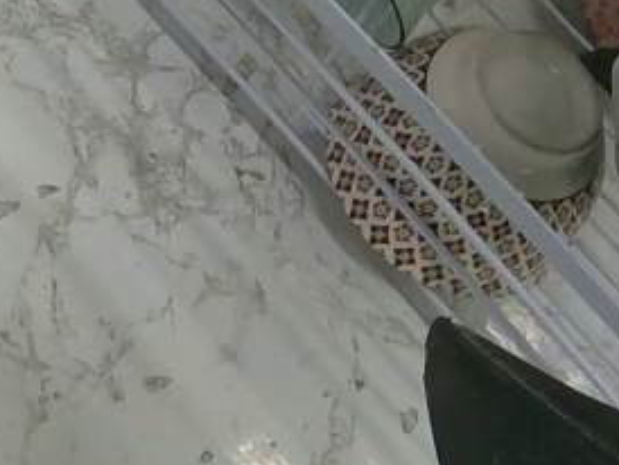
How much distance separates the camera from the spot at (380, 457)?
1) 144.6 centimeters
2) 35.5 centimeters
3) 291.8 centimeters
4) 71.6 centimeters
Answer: 2)
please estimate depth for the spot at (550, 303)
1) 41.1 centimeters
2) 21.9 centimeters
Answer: 1)
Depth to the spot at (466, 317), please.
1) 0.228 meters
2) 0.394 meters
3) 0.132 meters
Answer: 2)
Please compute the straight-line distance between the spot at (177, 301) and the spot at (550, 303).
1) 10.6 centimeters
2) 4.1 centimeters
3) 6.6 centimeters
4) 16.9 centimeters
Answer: 4)
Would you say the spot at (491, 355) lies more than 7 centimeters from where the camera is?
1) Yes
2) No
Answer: 1)
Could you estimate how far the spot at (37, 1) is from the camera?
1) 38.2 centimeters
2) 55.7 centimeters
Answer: 1)
